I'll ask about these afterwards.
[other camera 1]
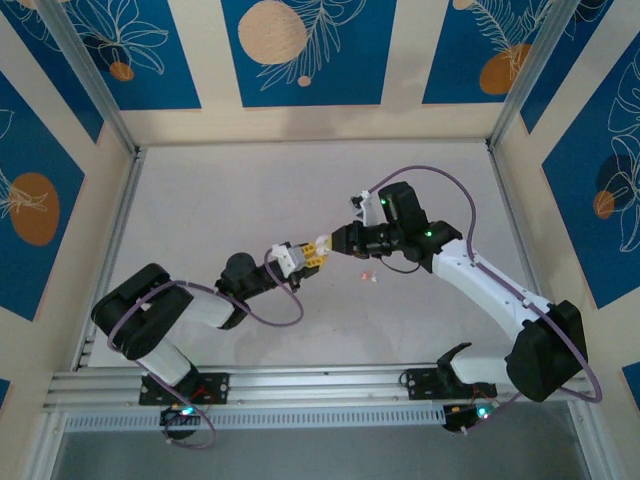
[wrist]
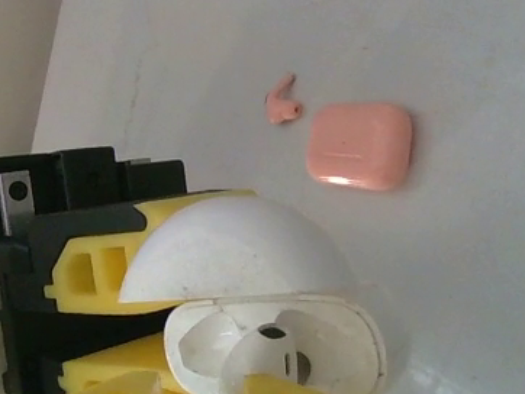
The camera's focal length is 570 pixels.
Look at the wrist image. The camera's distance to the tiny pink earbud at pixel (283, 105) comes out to 13.6 inches.
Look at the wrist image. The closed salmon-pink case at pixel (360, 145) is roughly 2.2 inches across.
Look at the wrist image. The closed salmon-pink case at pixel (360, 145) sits 11.4 inches from the camera.
